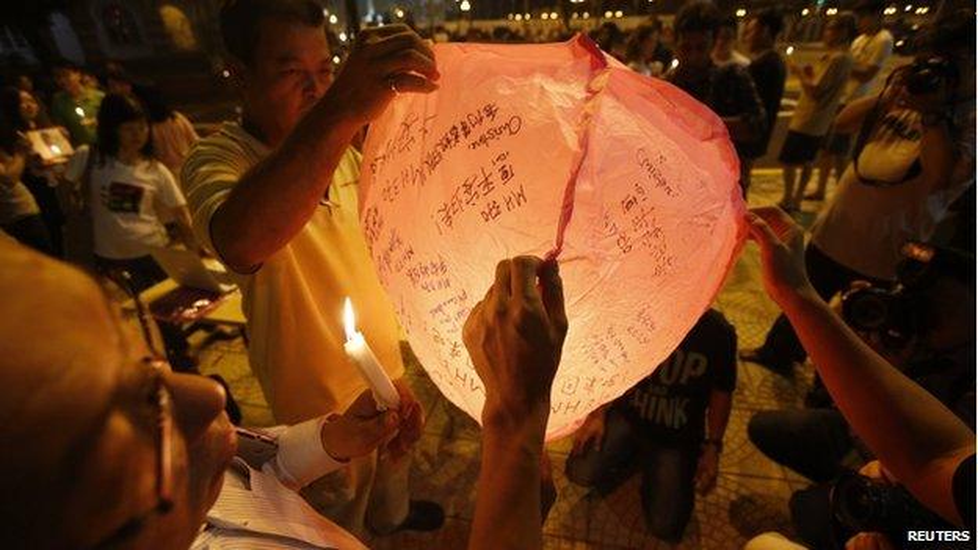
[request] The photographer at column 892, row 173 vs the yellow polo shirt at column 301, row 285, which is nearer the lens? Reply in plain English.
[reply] The yellow polo shirt sits closer.
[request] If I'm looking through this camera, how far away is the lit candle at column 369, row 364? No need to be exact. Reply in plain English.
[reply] About 566 mm from the camera.
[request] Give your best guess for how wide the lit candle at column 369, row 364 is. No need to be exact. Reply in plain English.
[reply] Probably around 21 mm.
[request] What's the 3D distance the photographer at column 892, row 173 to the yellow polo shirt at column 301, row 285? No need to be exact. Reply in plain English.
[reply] It's about 1457 mm.
